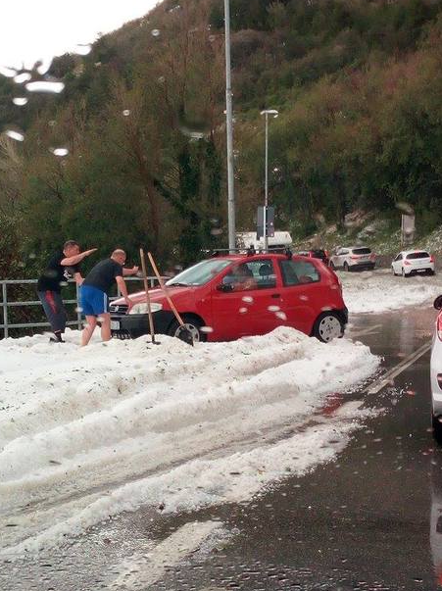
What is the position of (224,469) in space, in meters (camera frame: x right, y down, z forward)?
(0.03, 1.21, 6.58)

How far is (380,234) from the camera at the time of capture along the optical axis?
71.1m

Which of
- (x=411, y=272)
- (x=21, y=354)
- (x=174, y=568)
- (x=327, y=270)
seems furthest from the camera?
(x=411, y=272)

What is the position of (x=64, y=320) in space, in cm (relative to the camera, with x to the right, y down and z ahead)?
(-262, 43, 1590)

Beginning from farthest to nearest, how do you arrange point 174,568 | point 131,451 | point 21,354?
point 21,354
point 131,451
point 174,568

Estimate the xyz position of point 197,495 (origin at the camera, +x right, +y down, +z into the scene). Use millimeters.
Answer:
(-147, 1252, 5935)

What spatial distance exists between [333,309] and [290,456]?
9089 mm

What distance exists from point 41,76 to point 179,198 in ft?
60.5

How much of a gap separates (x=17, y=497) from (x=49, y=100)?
38.5 meters

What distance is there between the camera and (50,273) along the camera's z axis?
50.2ft

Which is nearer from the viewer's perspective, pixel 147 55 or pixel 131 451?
pixel 131 451

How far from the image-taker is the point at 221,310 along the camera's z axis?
14897mm

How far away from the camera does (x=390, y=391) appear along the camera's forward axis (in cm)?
1064

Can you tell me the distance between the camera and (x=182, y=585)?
4.32m

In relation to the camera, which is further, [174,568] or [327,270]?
[327,270]

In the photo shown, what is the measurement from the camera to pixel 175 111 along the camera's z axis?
33.3m

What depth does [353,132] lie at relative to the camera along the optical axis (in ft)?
236

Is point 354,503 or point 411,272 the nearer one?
point 354,503

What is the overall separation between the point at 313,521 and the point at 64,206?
30.2m

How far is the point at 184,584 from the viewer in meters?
4.33

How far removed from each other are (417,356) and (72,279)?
5774mm

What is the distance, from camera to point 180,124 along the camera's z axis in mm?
33285

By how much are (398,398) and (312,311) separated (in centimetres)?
568
